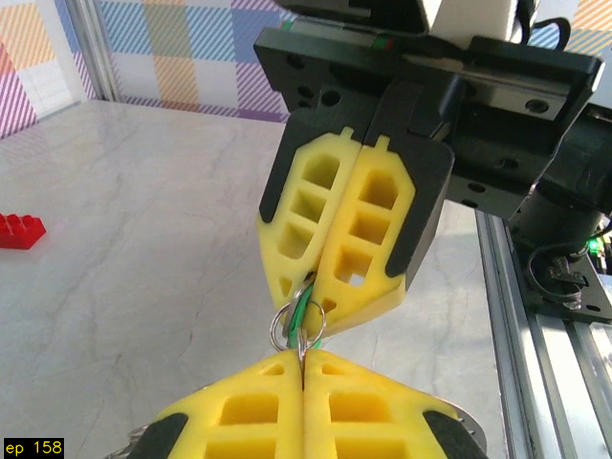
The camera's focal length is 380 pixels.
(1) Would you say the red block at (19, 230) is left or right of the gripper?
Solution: left
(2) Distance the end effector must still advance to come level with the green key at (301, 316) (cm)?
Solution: approx. 2.3 cm
